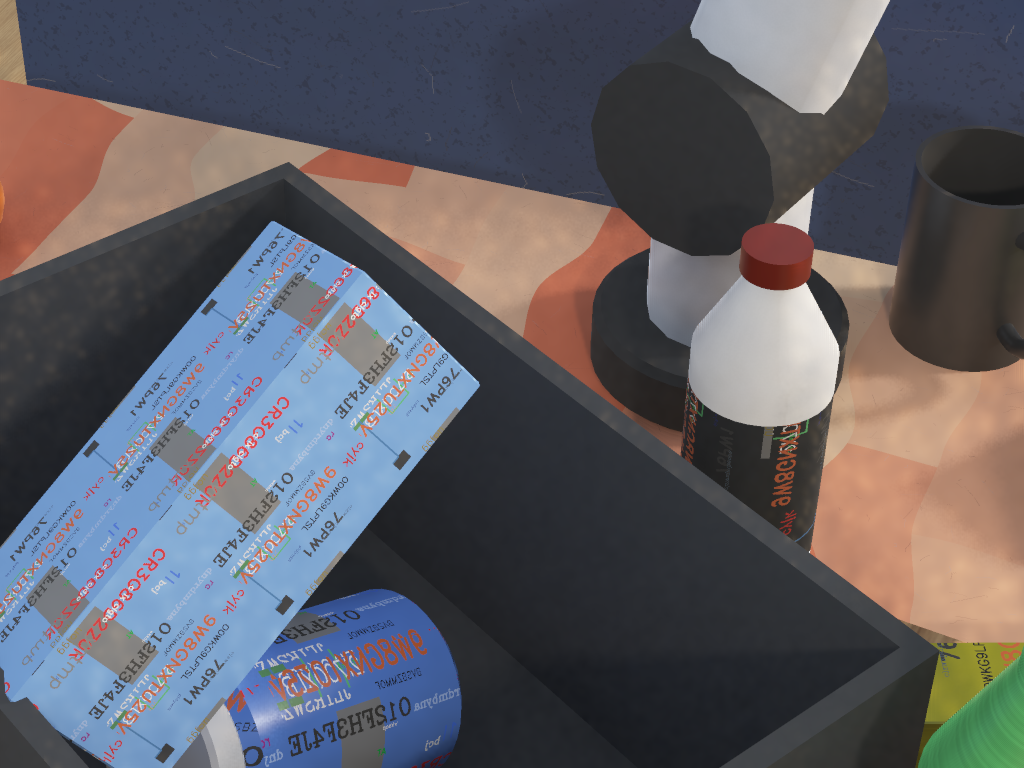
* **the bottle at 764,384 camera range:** 91.2cm
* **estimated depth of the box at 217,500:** 72.7cm
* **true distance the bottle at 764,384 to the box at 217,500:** 27.8cm
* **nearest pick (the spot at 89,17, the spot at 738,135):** The spot at 738,135
